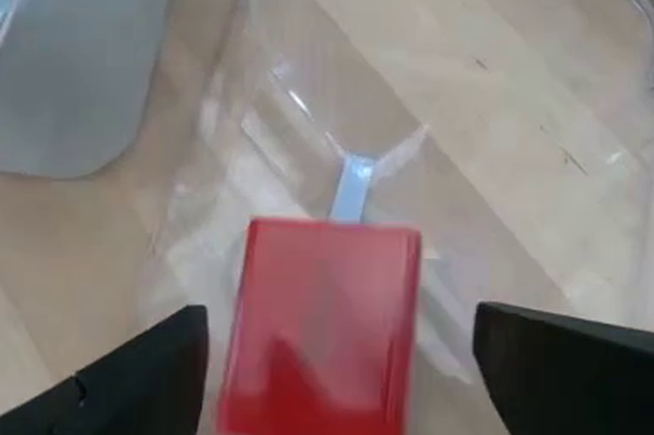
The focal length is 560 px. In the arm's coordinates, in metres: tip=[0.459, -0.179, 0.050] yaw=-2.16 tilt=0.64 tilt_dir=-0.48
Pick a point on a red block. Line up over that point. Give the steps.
Red block: pixel (321, 338)
Spot straight below the gripper: (347, 344)
Offset right in the image ≈ -0.006 m
Offset up in the image ≈ 0.001 m
Image right, in the arm's axes = (cos(yaw), sin(yaw)) = (cos(-2.16), sin(-2.16)) = (-0.556, -0.831)
Image up, in the arm's axes = (-sin(yaw), cos(yaw)) = (0.831, -0.556)
Move = offset right × image right + offset up × image up = -0.006 × (-0.556, -0.831) + 0.001 × (0.831, -0.556) = (0.004, 0.004) m
New position = tip + move = (0.459, -0.179) + (0.004, 0.004) = (0.463, -0.175) m
Length of the move = √(0.004² + 0.004²) = 0.006 m
Lined up before moving (within 0.02 m)? 0.006 < 0.02, so yes
